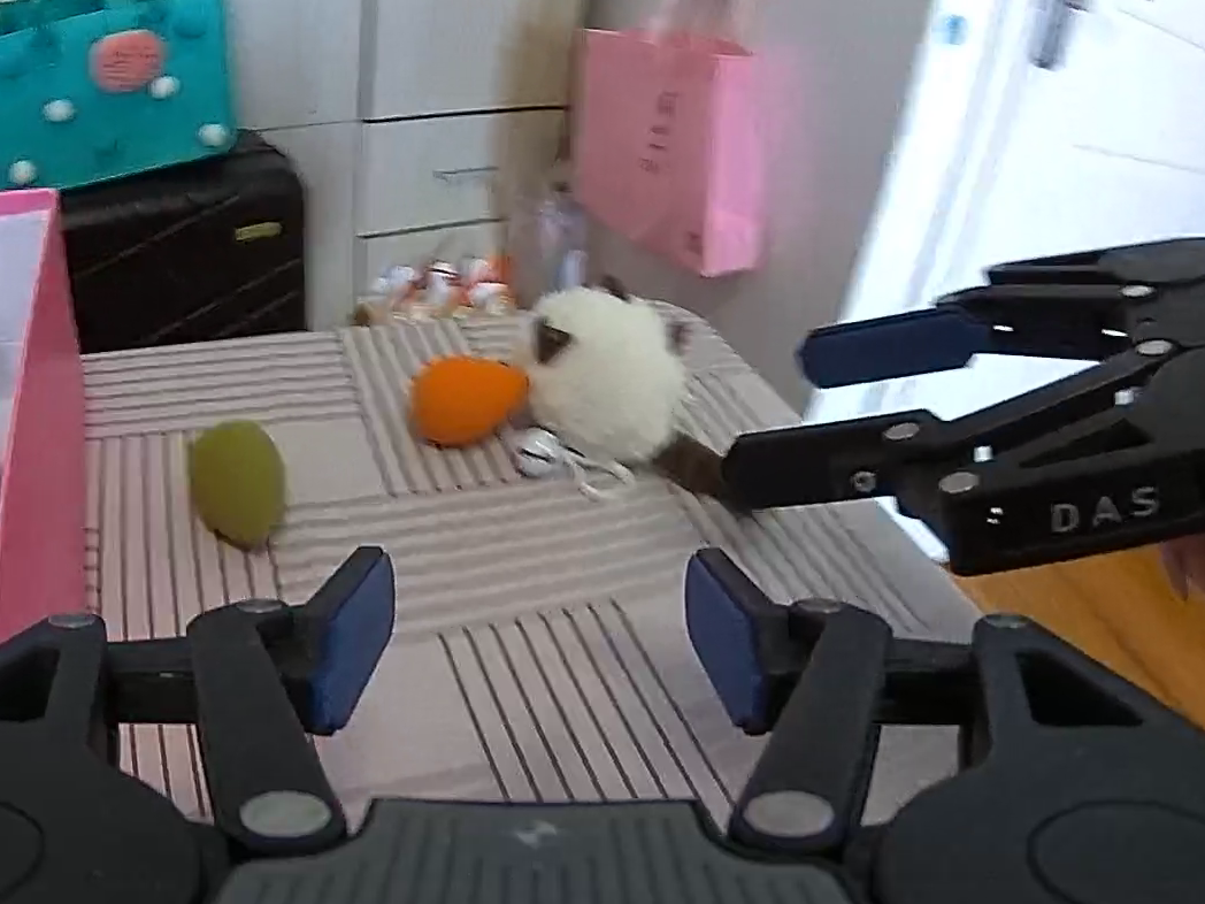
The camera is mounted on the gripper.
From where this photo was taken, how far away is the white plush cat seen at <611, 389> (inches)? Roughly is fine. Approx. 14 in.
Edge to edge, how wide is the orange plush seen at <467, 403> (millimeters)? Approx. 52 mm.
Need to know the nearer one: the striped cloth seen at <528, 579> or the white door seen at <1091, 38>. The striped cloth.
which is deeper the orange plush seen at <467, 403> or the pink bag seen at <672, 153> The pink bag.
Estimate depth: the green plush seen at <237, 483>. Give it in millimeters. Approx. 306 mm.
